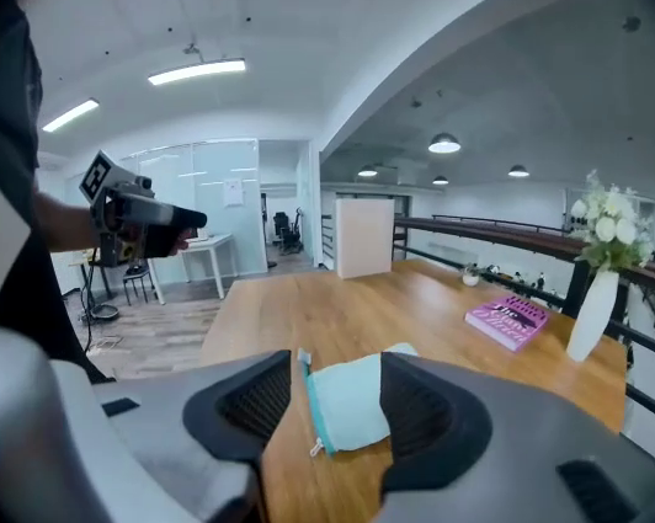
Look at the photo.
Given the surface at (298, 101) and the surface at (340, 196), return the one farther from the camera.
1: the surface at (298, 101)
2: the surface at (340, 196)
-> 2
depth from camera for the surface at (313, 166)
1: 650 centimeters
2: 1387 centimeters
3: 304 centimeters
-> 3
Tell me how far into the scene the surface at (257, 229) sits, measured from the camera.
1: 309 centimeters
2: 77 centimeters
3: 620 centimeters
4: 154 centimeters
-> 1
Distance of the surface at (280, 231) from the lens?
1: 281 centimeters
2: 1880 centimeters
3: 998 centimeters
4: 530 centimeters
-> 4
